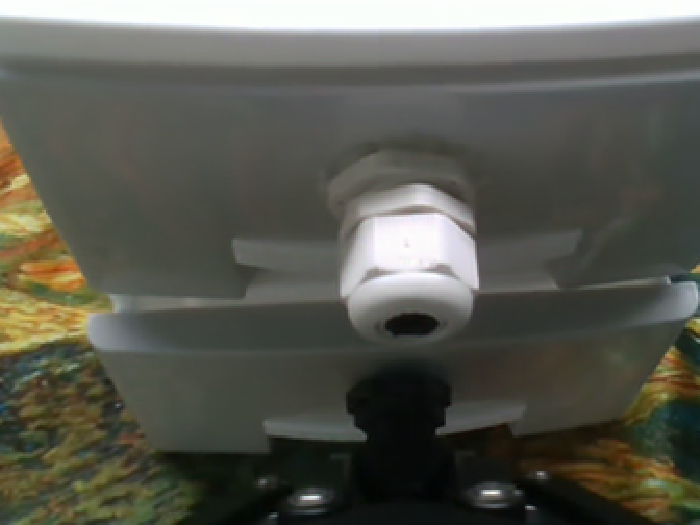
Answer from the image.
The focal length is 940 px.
- the spot at (344,67) or the spot at (86,171) farther away: The spot at (86,171).
- depth reading for the spot at (148,394): 0.27 m.
- true distance the spot at (148,394) to the spot at (344,67): 0.14 m.
- the spot at (569,355) z-depth: 0.26 m.
- range to the spot at (11,319): 0.34 m.
- the spot at (357,234) z distance from camera: 0.18 m.
- the spot at (680,98) observed depth: 0.17 m.
